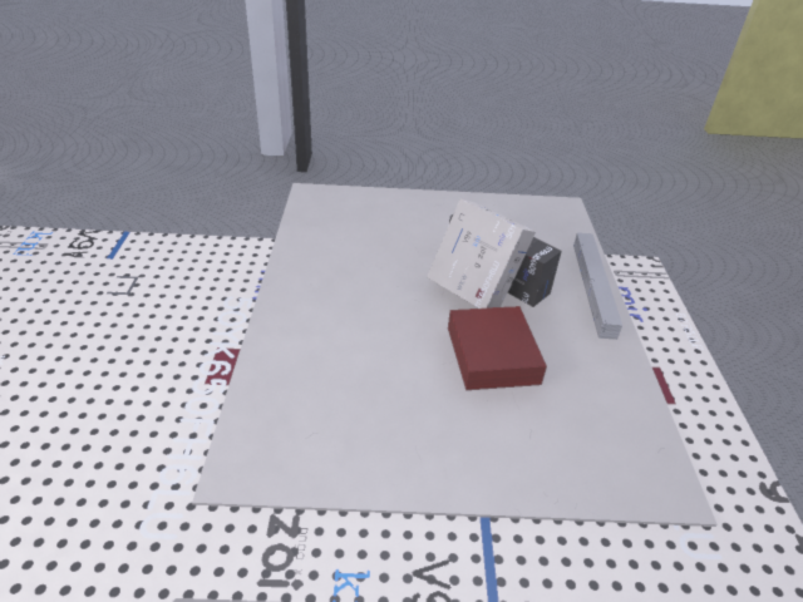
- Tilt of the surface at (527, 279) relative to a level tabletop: 90 degrees
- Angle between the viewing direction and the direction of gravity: 51 degrees
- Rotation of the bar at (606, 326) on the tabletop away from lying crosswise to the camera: 86 degrees
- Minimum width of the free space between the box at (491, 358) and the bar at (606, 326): 2.8 inches
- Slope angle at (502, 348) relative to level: 0 degrees
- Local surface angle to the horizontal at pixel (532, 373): 88 degrees
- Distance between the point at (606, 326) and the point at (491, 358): 4.8 inches
